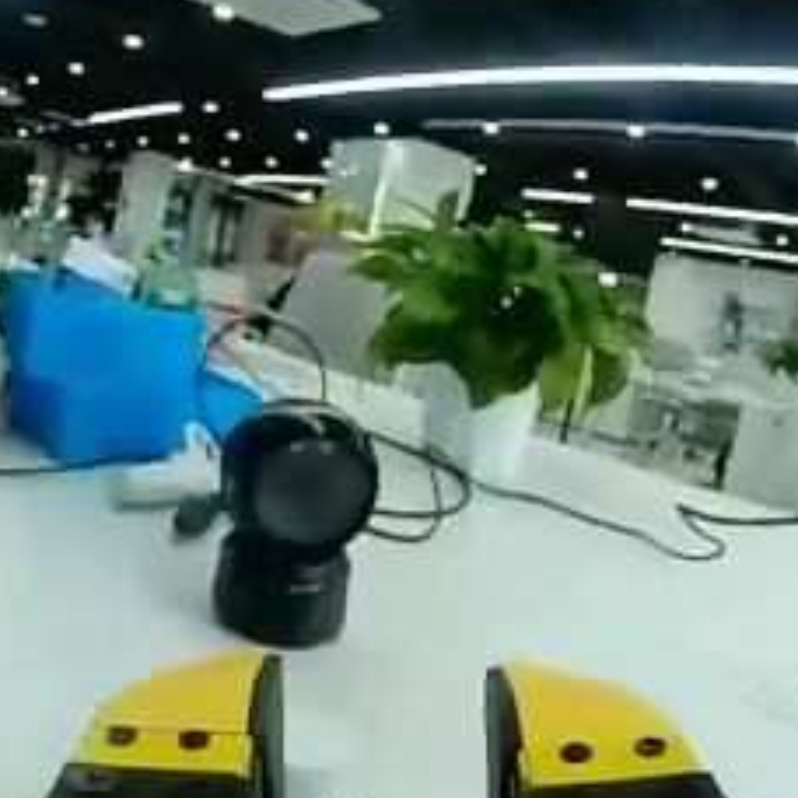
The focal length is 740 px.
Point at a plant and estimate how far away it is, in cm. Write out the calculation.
Pixel: (502, 306)
Edges: (366, 255), (628, 372)
Apparent size = √((628 − 366)² + (372 − 255)²) = 287 px
True size ≈ 33.9 cm
Distance = focal length × true size / apparent size = 740 × 33.9 / 287 = 87.4 cm
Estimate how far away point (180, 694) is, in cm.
9.0
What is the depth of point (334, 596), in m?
0.397
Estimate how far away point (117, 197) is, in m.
5.122
